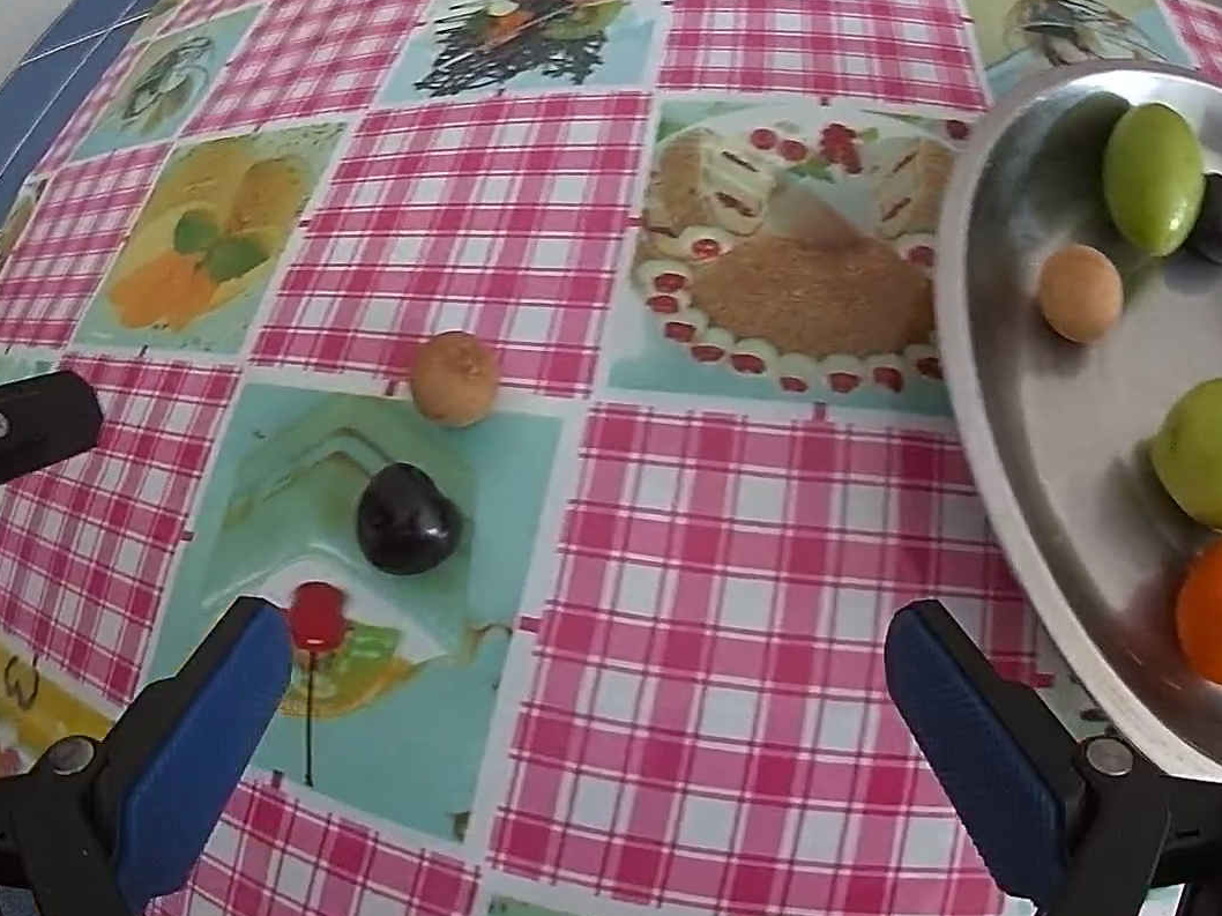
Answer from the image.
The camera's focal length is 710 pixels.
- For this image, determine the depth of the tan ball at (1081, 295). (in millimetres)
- 150 millimetres
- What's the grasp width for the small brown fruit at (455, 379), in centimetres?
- 2.5 centimetres
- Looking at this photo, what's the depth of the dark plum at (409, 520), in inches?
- 6.5 inches
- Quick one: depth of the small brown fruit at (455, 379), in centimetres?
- 17.8 centimetres
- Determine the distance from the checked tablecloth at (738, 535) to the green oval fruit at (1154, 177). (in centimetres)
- 16.3 centimetres
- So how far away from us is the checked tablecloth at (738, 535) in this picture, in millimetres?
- 165 millimetres
